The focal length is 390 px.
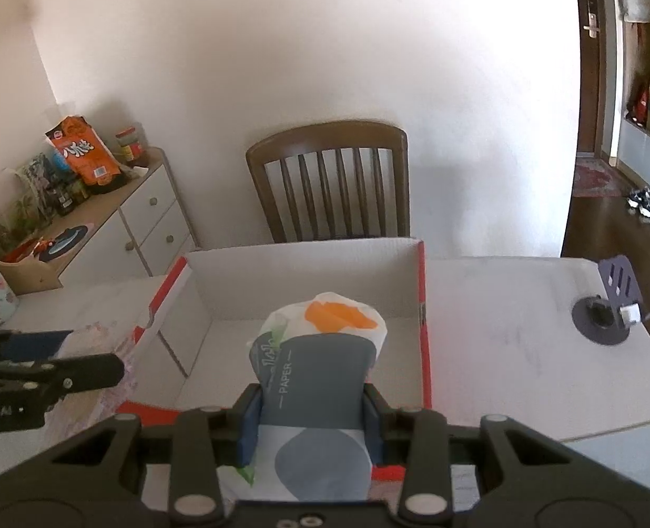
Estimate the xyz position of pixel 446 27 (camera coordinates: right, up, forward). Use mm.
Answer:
(317, 623, 849)

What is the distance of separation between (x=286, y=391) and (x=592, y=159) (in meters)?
3.176

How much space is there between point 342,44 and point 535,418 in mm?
947

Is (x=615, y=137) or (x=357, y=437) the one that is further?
(x=615, y=137)

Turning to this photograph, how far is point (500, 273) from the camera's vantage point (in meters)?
0.478

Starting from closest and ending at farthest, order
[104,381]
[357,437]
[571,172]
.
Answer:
[357,437], [104,381], [571,172]

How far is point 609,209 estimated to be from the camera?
1.907 metres

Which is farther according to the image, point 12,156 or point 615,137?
point 615,137

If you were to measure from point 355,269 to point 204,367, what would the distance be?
21.1cm

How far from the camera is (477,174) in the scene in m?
1.100

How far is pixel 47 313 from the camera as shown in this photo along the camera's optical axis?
1.956ft

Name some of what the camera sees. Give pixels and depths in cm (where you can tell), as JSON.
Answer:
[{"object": "soft tissue pack", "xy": [316, 368], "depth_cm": 13.4}, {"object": "pale marbled table", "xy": [505, 310], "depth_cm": 42.5}, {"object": "dark phone stand", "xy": [610, 305]}, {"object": "sideboard", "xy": [137, 221], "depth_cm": 96.8}]

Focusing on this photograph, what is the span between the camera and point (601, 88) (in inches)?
82.85

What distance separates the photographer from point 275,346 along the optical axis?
14.6 cm

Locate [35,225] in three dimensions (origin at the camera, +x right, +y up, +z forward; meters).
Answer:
(-0.771, 0.126, 0.836)

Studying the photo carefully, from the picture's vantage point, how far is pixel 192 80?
98.2cm

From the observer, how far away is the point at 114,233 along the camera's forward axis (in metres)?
0.863

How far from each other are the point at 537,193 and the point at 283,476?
1.251 metres
